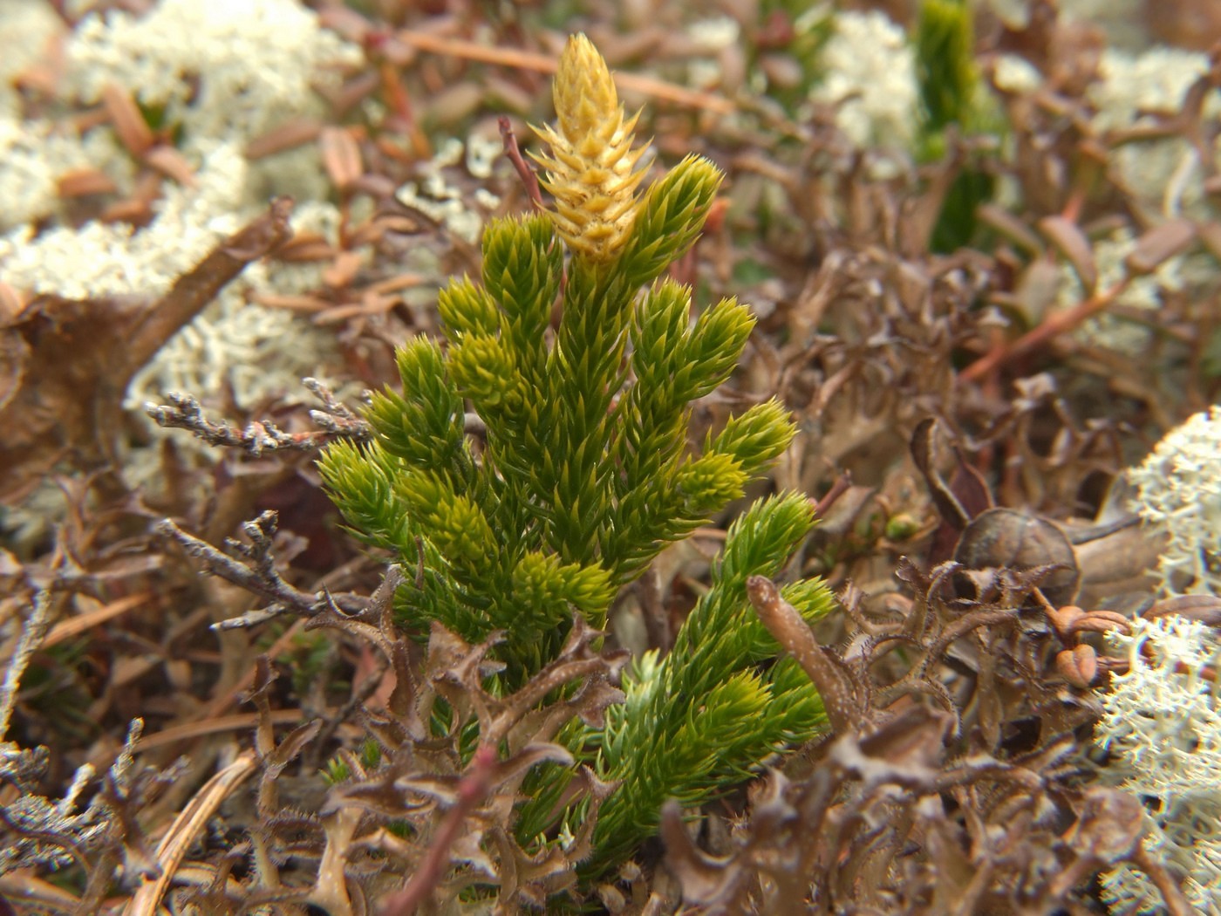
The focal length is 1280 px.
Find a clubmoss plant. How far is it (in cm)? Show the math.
Location: (590, 469)
Edge pixels: (565, 48), (632, 848)
Size in the image = sqrt((632 - 565)^2 + (848 - 48)^2) = 803 px
Physical size ≈ 6.0 cm
Distance from the camera = focal length * physical size / size in the image = 1280 * 6.0 / 803 = 9.6 cm
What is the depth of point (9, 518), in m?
0.136
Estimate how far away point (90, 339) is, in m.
0.131
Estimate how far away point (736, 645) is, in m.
0.097
